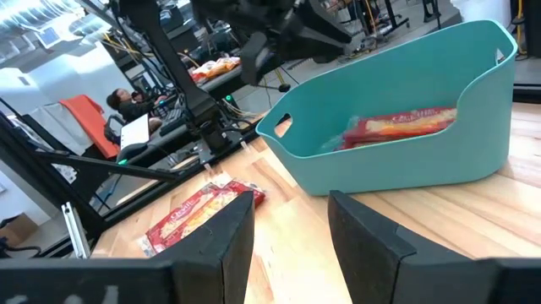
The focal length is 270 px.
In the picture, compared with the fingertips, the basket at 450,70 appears higher.
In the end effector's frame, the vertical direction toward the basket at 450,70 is up.
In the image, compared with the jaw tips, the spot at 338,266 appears lower.
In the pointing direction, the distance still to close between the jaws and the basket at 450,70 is 27 centimetres.
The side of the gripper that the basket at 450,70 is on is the right.
